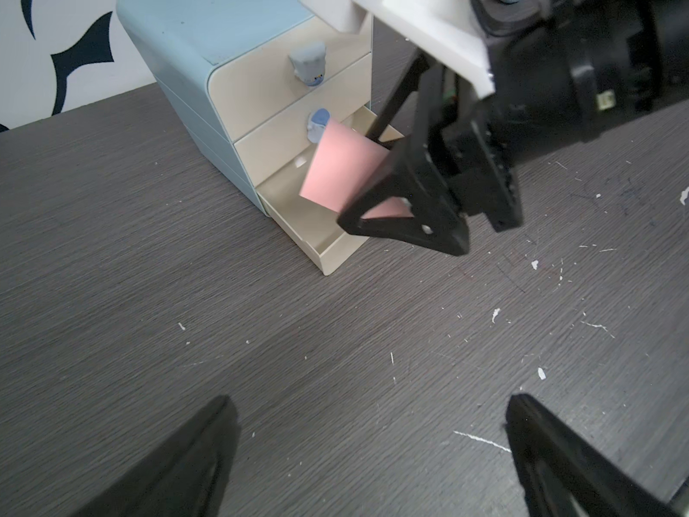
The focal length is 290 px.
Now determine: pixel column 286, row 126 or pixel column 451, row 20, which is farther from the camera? pixel column 286, row 126
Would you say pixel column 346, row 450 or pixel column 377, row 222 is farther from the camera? pixel column 346, row 450
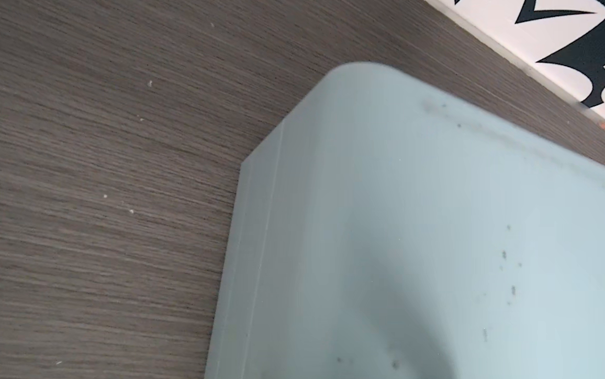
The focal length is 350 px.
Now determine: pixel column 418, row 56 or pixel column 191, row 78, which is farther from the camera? pixel column 418, row 56
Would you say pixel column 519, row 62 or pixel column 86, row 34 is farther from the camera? pixel column 519, row 62
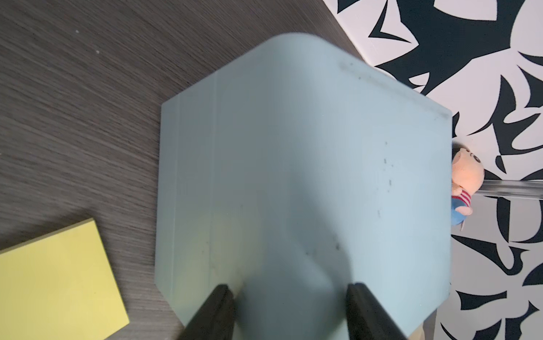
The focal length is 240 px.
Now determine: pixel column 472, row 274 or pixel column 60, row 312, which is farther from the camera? pixel column 472, row 274
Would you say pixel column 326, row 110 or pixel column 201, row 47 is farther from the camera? pixel column 201, row 47
